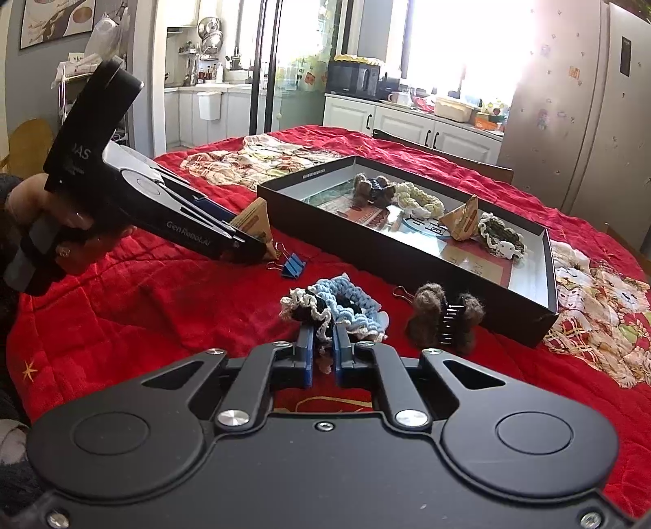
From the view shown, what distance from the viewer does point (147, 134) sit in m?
1.263

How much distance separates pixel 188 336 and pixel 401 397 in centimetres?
16.5

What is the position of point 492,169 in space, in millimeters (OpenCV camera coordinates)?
(475, -242, 737)

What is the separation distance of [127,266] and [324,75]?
2380 millimetres

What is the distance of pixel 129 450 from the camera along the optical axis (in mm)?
39

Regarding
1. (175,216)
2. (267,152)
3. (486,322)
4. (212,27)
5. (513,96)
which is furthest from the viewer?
(212,27)

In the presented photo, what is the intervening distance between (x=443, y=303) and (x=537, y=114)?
1377 millimetres

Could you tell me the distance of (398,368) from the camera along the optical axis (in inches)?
3.08

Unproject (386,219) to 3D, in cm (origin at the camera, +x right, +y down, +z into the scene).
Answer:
(7.5, -4.3, 35.6)

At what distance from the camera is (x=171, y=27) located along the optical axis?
2.644 meters

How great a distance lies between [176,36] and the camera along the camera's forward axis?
2.881 m

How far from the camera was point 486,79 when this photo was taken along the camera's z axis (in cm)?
166.7

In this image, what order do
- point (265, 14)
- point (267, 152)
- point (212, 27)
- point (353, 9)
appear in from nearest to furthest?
point (267, 152) < point (265, 14) < point (353, 9) < point (212, 27)

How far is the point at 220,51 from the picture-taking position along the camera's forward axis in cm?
313.4

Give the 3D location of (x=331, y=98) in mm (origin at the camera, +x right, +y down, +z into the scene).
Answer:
(61, -1180, 2059)

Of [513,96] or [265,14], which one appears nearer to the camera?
[513,96]

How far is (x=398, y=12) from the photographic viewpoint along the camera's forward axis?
177.7 cm

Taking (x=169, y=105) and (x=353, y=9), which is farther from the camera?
(x=169, y=105)

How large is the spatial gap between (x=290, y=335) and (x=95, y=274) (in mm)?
193

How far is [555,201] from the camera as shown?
1.094m

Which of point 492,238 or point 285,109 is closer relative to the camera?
point 492,238

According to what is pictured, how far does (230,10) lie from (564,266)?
429.2cm

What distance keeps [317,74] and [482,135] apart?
1346mm
